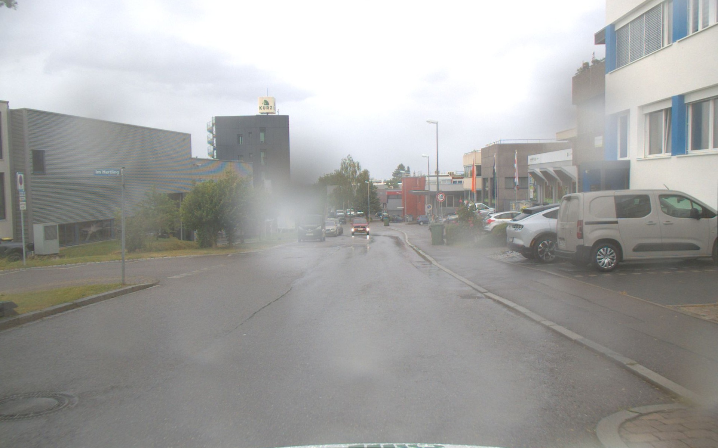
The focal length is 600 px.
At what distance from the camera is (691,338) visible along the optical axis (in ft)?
23.0

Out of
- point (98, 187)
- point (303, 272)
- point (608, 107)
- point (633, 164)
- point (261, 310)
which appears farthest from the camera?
point (98, 187)

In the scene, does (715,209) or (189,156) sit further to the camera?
(189,156)

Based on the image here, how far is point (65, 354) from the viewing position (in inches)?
270

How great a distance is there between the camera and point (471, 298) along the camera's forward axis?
11.3 m

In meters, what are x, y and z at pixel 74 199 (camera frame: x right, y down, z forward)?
(-19.15, -1.31, 39.90)

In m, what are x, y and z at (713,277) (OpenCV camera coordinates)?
(6.88, 1.07, 11.90)

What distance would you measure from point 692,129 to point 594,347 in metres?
13.4

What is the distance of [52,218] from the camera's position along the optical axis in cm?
3784

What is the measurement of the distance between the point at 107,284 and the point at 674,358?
12544 mm

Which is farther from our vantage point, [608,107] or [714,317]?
[608,107]

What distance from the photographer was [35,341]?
754cm

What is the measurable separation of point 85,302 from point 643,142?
17954 millimetres

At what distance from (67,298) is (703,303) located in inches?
425

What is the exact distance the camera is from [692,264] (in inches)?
561

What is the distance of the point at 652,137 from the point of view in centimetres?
2057

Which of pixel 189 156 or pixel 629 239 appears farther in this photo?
pixel 189 156

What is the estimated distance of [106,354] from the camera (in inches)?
269

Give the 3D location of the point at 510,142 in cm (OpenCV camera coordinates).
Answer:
(1605, -815, 6644)

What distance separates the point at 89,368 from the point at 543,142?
65.0 m

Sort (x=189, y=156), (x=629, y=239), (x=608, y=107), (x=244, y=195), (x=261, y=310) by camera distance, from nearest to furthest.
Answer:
(x=261, y=310)
(x=629, y=239)
(x=608, y=107)
(x=244, y=195)
(x=189, y=156)

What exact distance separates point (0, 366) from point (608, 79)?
22.3 meters

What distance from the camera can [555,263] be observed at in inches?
638
